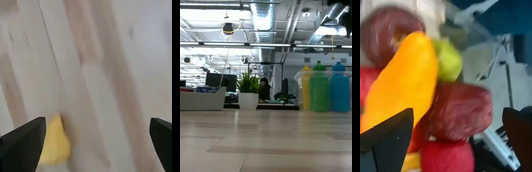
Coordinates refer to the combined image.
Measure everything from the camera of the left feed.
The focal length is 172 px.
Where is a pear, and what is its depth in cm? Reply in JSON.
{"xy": [54, 142], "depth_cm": 30.4}
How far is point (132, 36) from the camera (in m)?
0.305
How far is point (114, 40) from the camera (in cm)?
31.2
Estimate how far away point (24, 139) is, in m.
0.076
